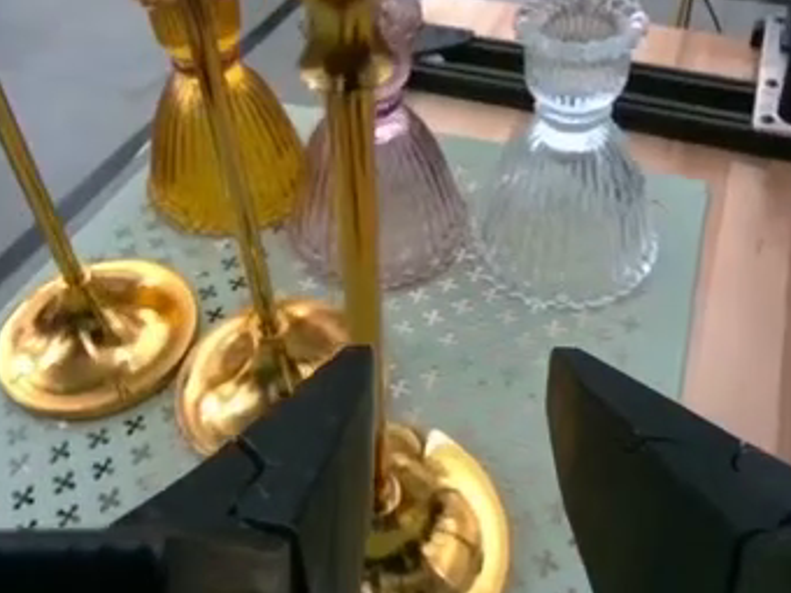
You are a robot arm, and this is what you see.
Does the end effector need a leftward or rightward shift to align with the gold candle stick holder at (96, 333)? Left.
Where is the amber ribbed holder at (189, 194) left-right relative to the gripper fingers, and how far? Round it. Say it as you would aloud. Left by nine centimetres.
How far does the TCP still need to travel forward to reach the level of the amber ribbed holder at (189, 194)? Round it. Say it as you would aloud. Eighteen centimetres.
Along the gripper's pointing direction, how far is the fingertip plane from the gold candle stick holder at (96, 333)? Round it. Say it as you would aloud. Twelve centimetres.
